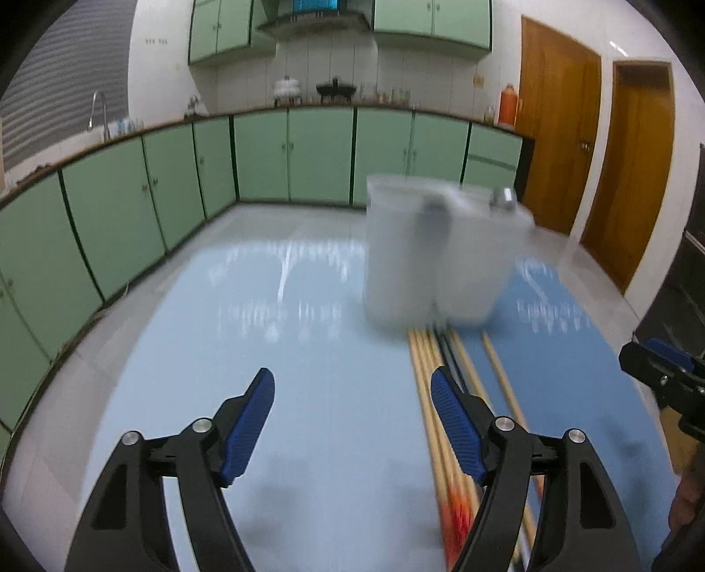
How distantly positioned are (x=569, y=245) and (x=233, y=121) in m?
2.995

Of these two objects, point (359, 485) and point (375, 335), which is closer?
point (359, 485)

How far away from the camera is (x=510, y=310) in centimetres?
28.6

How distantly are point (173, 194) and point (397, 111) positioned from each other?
142.9 centimetres

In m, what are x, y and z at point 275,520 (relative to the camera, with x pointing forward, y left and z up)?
(0.118, 0.048, -0.135)

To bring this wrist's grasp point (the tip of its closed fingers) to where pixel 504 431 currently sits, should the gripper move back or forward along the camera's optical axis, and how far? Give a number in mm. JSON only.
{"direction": "back", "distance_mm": 64}

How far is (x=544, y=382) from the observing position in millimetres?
204

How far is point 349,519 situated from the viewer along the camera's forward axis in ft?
0.406

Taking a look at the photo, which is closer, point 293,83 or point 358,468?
point 358,468

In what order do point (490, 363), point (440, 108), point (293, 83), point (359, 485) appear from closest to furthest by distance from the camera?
point (359, 485)
point (490, 363)
point (293, 83)
point (440, 108)

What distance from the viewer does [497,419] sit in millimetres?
72

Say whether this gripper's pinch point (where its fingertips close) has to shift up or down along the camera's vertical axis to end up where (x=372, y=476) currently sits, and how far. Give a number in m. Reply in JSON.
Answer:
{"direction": "down", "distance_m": 0.080}

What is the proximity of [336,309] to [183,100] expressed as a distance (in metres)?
2.455

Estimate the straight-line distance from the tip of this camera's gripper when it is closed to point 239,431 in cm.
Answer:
6.8

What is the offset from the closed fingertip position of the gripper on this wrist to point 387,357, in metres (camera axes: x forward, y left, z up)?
(0.098, -0.030, -0.016)

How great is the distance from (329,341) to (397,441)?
4.24 inches

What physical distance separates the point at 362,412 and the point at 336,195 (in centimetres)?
182.1

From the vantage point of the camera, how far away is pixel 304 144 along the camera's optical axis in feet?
5.263

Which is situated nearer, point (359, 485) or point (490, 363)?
point (359, 485)

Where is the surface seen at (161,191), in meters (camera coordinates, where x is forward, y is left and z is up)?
(1.107, 1.038, 0.587)

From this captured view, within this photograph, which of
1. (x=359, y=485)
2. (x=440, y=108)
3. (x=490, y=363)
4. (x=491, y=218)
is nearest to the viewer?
(x=359, y=485)

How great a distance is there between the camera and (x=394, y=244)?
206 millimetres

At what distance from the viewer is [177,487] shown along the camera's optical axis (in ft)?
0.395

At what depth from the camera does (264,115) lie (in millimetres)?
1491

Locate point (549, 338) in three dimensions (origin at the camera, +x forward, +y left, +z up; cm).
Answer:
(25.0, -22.6, -4.5)

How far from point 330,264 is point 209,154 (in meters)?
1.725

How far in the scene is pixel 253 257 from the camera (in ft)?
1.115
